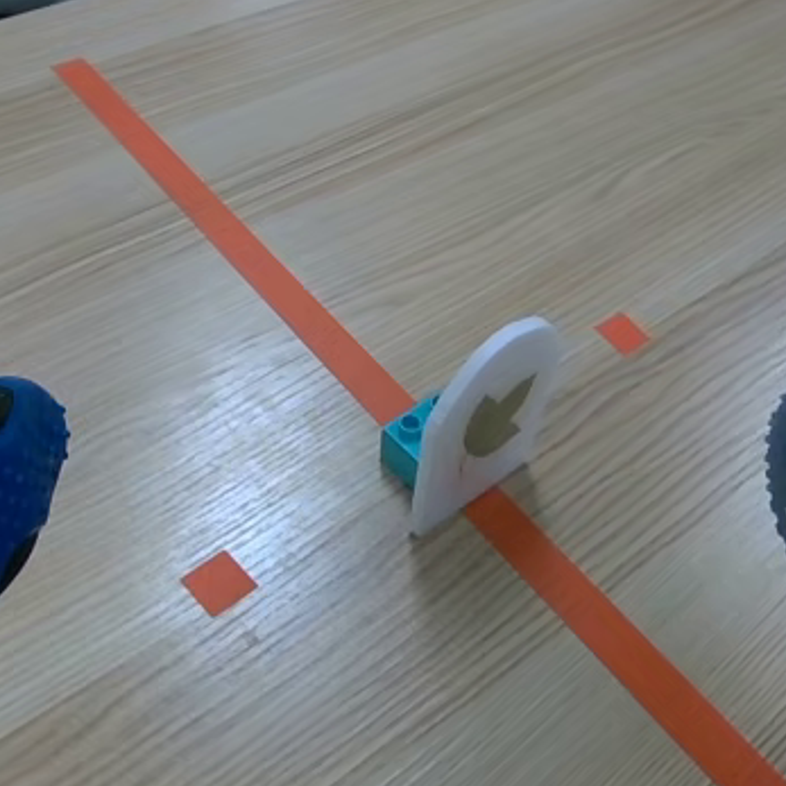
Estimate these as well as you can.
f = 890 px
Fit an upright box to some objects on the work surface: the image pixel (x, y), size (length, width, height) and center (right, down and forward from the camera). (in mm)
white arrow sign: [485, 424]; [57, 17, 83]; [32, 15, 316] mm

